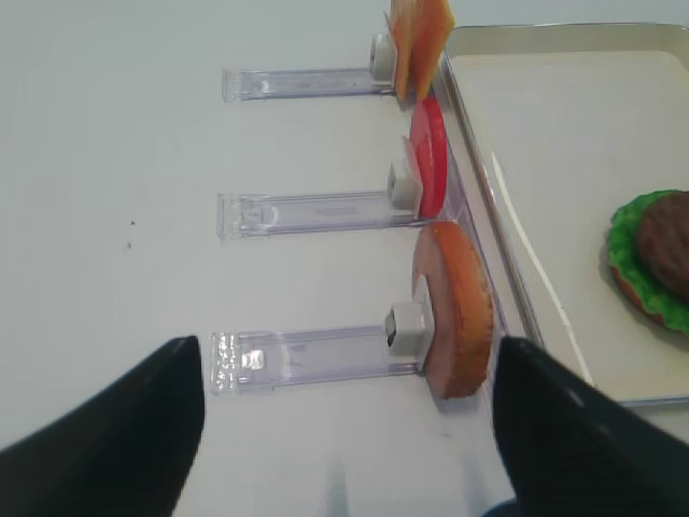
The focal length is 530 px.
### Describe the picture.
Toy burger ingredients stand upright at the ends of three clear plastic rails on a white surface, beside a tray holding a partly built burger, with dark gripper fingers at the bottom.

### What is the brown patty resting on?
The brown patty is resting on a green, ruffled lettuce-like piece.

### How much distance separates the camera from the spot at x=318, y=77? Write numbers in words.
fifty centimetres

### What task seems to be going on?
Assembling a toy burger.

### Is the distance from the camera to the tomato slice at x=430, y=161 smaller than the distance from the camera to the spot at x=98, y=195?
yes

